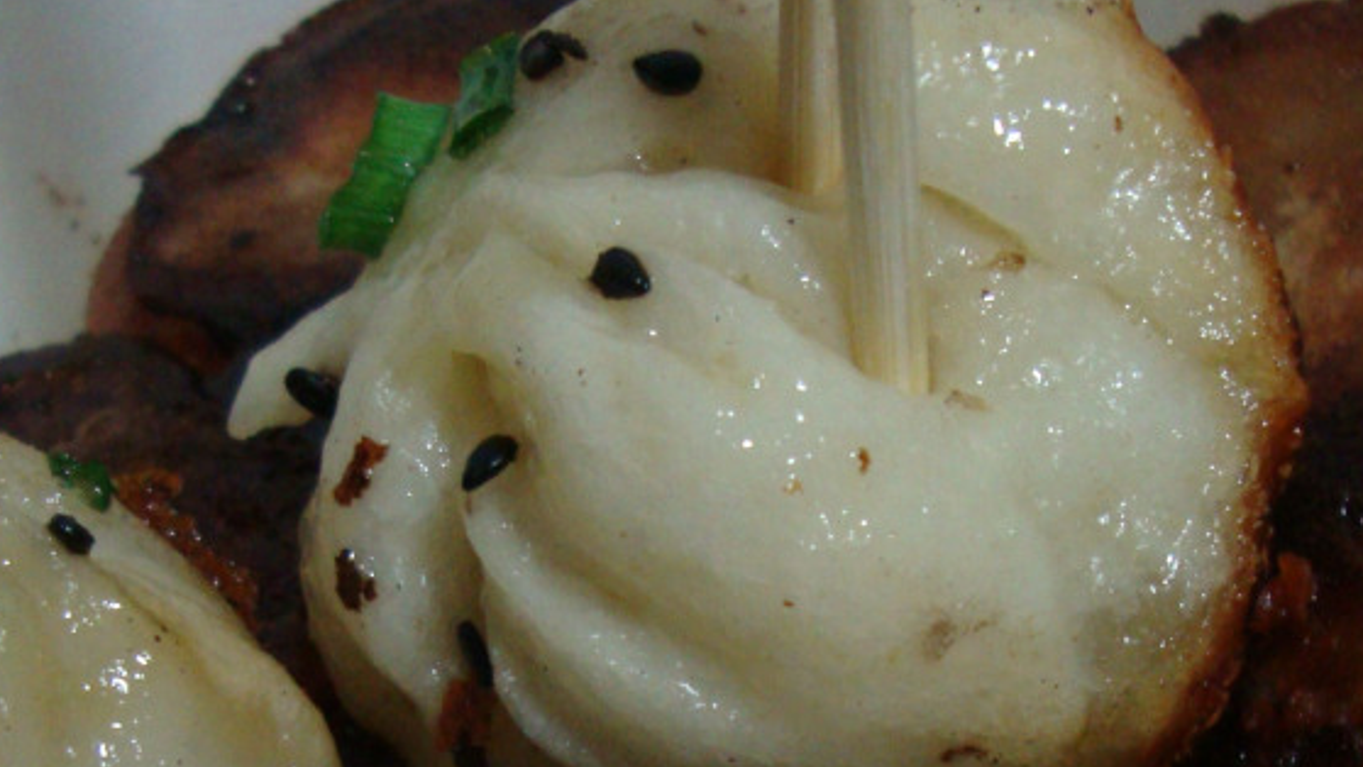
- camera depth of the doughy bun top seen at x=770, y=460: 0.122 metres.
